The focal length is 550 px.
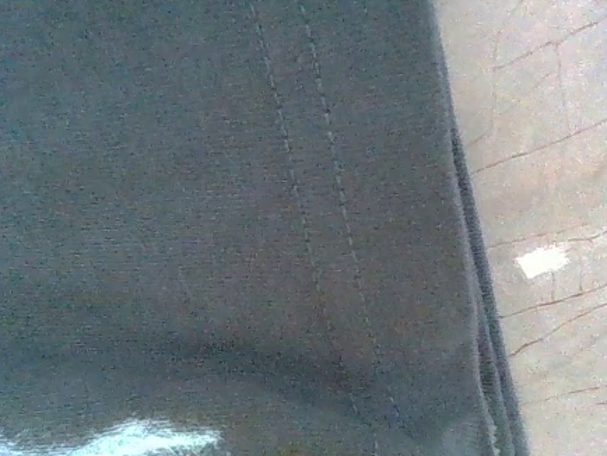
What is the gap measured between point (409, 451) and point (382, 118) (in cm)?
5.0

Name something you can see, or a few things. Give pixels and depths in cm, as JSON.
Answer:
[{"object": "t-shirt", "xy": [148, 144], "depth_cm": 7.8}]

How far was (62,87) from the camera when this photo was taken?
0.076m

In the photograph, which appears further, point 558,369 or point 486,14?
point 558,369

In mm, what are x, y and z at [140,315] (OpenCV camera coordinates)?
(-26, 14, 87)

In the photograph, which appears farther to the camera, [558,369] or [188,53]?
[558,369]

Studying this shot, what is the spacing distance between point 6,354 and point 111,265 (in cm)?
2.6

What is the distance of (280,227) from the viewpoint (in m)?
0.081

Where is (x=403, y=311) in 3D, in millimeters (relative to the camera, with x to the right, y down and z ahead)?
(15, 13, 84)

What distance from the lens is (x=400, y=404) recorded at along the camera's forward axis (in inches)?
3.44

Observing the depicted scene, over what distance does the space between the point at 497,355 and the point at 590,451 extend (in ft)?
0.110

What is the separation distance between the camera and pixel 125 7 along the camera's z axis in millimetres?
73

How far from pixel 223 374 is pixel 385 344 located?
0.026 m

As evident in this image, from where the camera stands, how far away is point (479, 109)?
80mm

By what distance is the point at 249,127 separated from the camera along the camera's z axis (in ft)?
0.252

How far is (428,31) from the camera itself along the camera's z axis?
7.2cm

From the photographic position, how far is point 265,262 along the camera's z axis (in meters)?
0.083
